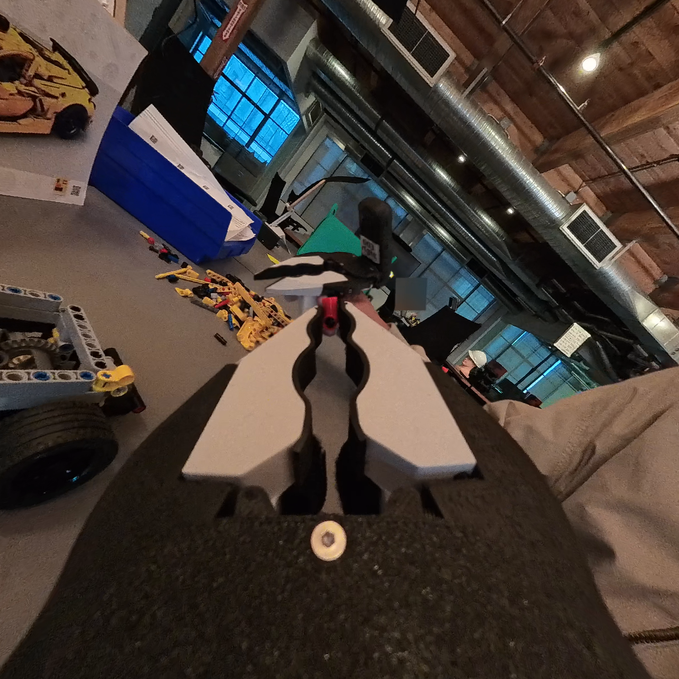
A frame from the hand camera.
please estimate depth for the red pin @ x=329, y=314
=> 0.135 metres from the camera.
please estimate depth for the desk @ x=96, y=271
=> 0.285 metres from the camera.
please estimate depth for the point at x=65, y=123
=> 0.292 metres from the camera.
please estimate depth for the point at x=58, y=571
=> 0.121 metres from the camera.
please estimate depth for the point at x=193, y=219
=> 0.443 metres from the camera.
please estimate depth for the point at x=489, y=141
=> 3.096 metres from the camera.
